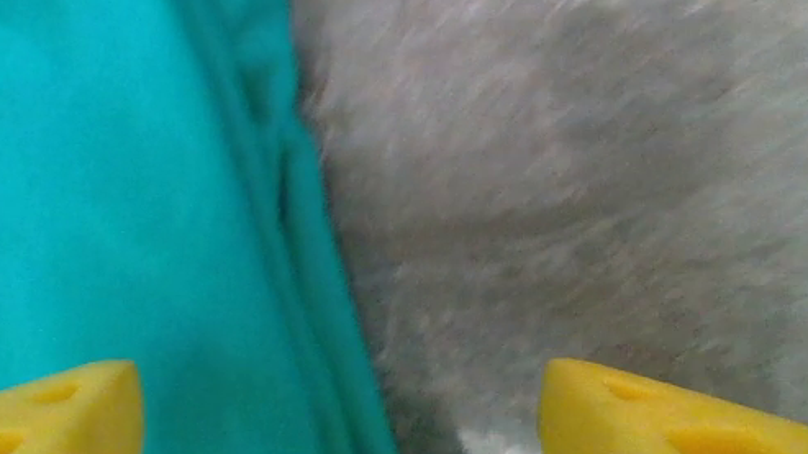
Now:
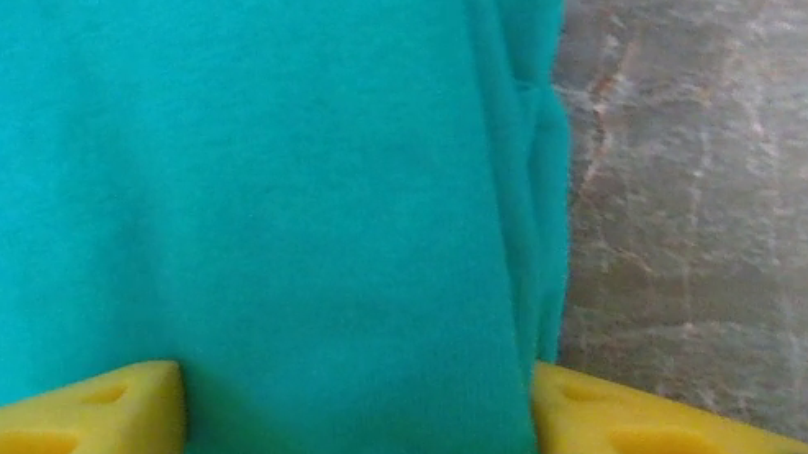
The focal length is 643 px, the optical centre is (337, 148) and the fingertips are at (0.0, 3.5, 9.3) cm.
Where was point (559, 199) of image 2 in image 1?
[311, 201]
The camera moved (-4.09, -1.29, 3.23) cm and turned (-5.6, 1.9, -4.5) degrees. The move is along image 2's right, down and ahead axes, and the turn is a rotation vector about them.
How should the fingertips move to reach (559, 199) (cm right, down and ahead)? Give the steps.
Same point in image 1: (311, 201)
Lens distortion: small
With the camera's turn undone = (311, 201) rotated by (5.6, -1.9, 4.5) degrees = (288, 135)
Disparity in x = 288 - 559 = -271 px
Pixels from centre = 288 - 337 = -49 px
Depth = (focal length * move right - pixels from centre * move ahead) / disparity = (643 * (-4.09) - (-49) * 3.23) / (-271) = (-2629.87 - (-158.27)) / (-271) = -2471.6 / (-271) = 9.1 cm
Right of the camera = (x - centre x) * depth / focal length = (559 - 337) * 9.1 / 643 = 3.1 cm
Down from the camera = (y - centre y) * depth / focal length = (199 - 148) * 9.1 / 643 = 0.7 cm
From the fingertips = (right, down, depth) - fingertips = (3.1, 0.7, 9.1) - (0.0, 3.5, 9.3) = (3.1, -2.8, -0.2) cm
If I closed now, would that point be between the fingertips? no
